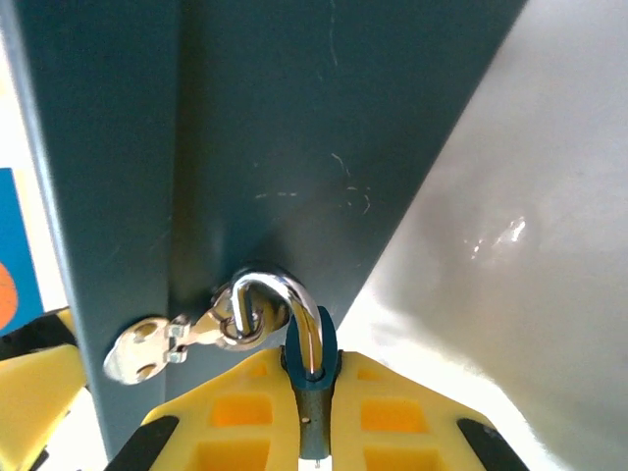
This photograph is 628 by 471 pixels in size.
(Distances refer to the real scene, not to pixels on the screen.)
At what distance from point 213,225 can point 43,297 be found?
2.403ft

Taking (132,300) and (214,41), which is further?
(132,300)

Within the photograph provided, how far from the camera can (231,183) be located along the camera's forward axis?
63 mm

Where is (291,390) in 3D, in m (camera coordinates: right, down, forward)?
(-0.004, 0.029, 0.073)

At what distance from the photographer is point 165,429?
0.060 metres

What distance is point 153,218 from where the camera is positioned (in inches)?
2.38

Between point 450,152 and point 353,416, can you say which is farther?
point 450,152

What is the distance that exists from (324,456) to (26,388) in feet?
0.398

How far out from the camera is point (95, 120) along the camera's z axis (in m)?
0.046

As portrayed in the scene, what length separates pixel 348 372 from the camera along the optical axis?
7.9cm

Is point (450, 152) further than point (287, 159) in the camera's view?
Yes

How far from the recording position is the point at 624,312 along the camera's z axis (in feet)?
0.231

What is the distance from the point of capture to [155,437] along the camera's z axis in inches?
2.29

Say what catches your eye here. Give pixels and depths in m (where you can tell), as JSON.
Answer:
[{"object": "silvery shackle", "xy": [295, 305], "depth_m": 0.074}, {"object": "latch ring", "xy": [240, 318]}, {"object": "padlock", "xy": [312, 343], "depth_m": 0.075}, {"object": "thin grey strip", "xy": [314, 427]}]

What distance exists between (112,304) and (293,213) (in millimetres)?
37

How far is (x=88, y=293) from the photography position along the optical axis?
0.064 metres

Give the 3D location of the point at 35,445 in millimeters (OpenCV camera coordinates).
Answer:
(-98, 74, 135)
